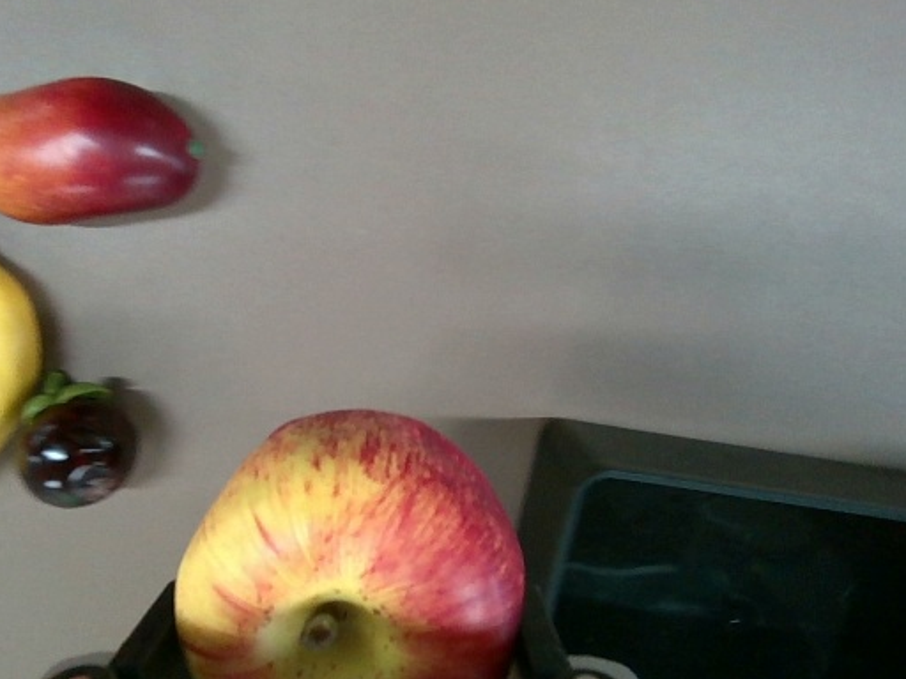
Would moving the small dark fruit at (x=76, y=448) rightward in the camera view bring it horizontally closer to the apple at (x=351, y=570)?
yes

Which of the apple at (x=351, y=570) or the small dark fruit at (x=76, y=448) could be slid right, as the camera sees it, without getting any closer to the other?
the apple

Would the apple at (x=351, y=570) need a longer hook than the small dark fruit at (x=76, y=448) to pull it in to the camera?
no

Would the apple at (x=351, y=570) lead if the apple at (x=351, y=570) and the small dark fruit at (x=76, y=448) got reeled in toward the camera together?
yes

